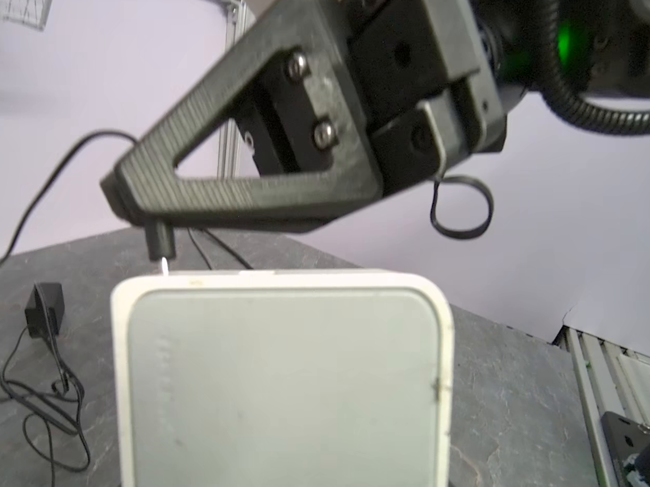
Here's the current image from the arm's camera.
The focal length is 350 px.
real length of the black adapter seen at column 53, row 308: 6.3 centimeters
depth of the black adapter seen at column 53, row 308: 36.9 centimeters
